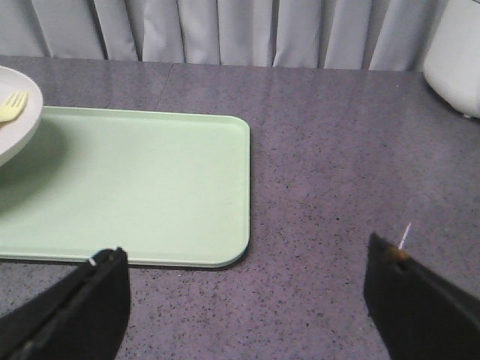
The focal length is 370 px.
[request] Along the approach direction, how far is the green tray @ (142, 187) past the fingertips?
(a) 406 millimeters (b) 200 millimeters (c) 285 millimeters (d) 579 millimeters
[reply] (c) 285 millimeters
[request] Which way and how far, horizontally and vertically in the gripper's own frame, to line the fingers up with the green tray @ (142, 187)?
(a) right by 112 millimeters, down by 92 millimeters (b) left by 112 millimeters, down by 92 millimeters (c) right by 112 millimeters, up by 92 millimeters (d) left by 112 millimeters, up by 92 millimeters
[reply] (b) left by 112 millimeters, down by 92 millimeters
